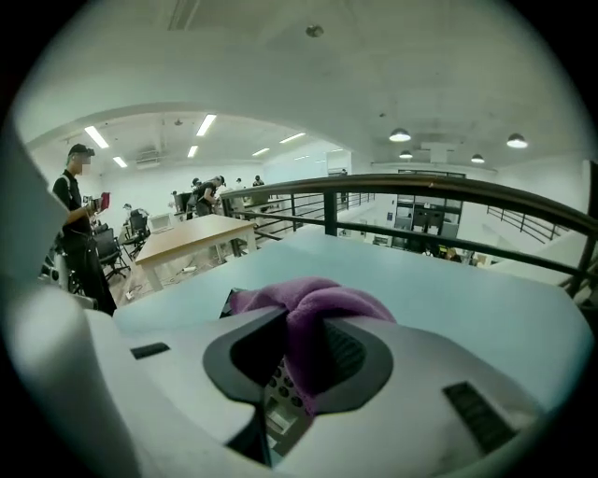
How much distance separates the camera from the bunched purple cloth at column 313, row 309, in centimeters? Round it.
9
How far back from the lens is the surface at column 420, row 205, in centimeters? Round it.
535
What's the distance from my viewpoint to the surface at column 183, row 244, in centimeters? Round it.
70
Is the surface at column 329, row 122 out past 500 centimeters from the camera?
no
